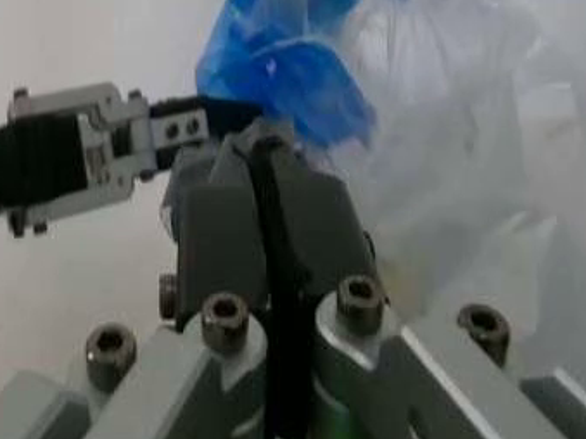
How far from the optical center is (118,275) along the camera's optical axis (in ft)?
1.859

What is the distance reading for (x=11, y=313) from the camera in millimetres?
618

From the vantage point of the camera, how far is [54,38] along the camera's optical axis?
1.782ft

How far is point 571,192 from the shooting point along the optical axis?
429mm

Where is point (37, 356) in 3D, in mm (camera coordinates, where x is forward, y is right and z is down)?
(615, -293, 120)

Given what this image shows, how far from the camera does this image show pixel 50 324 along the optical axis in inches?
23.76

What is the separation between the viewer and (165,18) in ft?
1.661

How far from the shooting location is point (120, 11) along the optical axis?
518 millimetres

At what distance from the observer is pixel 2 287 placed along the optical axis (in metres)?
0.617

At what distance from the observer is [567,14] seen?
0.425 metres

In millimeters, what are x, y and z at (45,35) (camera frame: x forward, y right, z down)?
(545, -258, -144)
